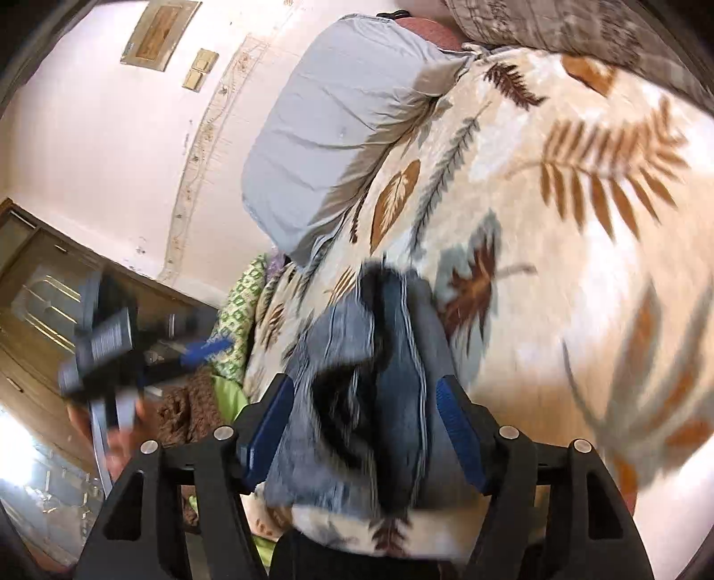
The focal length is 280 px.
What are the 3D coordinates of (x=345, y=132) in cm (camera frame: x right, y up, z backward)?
(-3.3, 35.6, -48.6)

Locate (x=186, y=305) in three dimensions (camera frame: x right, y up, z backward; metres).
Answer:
(-0.882, 0.001, -1.186)

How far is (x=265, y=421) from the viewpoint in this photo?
0.272 feet

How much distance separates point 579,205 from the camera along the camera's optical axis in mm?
144

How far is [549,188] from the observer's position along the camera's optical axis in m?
0.174

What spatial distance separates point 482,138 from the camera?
10.93 inches

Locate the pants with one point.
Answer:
(371,388)

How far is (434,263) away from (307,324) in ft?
1.088

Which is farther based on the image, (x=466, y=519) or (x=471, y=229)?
(x=471, y=229)

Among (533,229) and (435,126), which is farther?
(435,126)

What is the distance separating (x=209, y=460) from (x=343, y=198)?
1.910ft

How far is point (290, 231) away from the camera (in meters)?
0.624

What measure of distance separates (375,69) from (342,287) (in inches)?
18.01

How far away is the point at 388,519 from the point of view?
0.191 m

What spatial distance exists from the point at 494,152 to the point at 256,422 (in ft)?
1.078

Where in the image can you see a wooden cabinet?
(54, 286)

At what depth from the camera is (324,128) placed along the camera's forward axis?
1.654 feet

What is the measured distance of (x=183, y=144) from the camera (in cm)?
77.5
